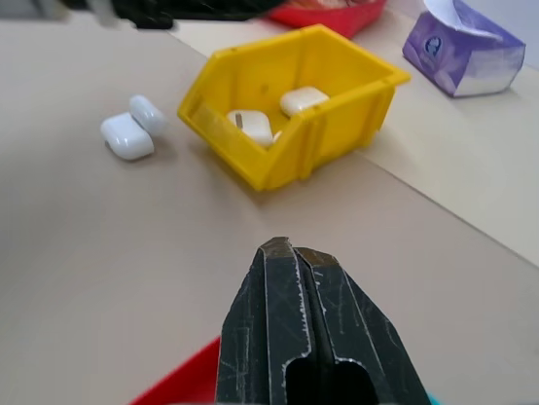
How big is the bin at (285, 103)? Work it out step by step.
Physical span ≈ 15.8 cm
Endpoints: (208, 57), (357, 147)
Span in pixels = sqrt((357 - 208)^2 + (147 - 57)^2) = 174 px
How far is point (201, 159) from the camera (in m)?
0.34
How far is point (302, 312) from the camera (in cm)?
6.4
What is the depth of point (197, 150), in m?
0.35
